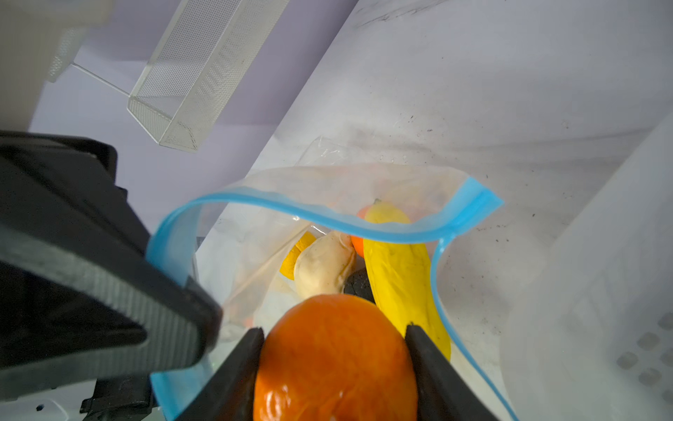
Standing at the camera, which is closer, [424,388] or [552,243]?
[424,388]

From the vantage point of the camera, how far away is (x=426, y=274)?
0.174 meters

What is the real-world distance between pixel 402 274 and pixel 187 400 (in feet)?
0.462

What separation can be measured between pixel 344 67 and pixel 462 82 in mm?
232

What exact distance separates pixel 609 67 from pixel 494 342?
0.237 metres

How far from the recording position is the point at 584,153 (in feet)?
0.631

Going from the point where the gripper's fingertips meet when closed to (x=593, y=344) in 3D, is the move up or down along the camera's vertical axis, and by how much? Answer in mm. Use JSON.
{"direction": "down", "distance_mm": 38}

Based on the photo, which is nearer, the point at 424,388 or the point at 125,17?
the point at 424,388

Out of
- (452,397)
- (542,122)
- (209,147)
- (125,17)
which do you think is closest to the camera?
(452,397)

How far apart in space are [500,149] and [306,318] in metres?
0.246

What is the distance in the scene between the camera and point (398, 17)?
39.4 centimetres

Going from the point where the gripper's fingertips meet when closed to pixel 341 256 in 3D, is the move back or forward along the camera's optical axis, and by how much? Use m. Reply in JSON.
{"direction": "forward", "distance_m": 0.151}

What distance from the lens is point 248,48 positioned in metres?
0.351

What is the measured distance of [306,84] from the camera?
513 mm

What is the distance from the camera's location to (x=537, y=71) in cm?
23.4

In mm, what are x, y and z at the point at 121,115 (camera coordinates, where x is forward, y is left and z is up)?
(421, 378, 146)

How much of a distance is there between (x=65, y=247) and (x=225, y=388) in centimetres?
5.2

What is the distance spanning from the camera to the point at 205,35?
15.99 inches

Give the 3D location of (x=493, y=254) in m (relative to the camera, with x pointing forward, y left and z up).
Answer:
(0.209, -0.142, -0.043)

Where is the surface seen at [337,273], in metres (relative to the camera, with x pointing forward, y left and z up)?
(0.238, -0.005, -0.065)

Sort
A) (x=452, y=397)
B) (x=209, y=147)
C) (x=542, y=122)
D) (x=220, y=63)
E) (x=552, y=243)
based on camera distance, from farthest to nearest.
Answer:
(x=209, y=147) > (x=220, y=63) > (x=542, y=122) > (x=552, y=243) > (x=452, y=397)

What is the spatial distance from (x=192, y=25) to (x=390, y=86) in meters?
0.341

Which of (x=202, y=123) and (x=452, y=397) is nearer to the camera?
(x=452, y=397)

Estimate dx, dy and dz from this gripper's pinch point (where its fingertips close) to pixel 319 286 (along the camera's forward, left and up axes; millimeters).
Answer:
(140, 12, -26)

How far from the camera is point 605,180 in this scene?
18.0cm

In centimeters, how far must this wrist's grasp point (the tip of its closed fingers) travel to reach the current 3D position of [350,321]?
1.9

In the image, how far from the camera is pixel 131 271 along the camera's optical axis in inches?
2.51
